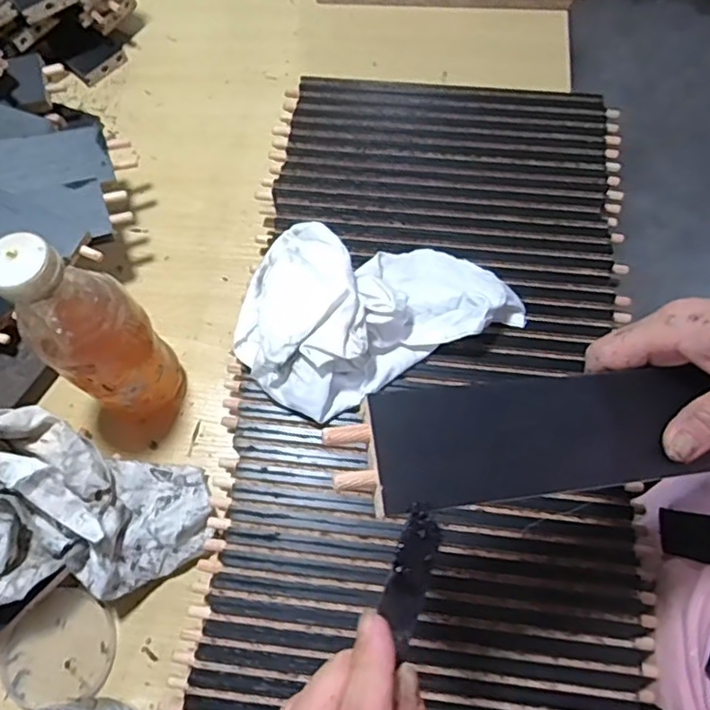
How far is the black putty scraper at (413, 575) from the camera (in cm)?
25.5
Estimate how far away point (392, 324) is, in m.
0.45
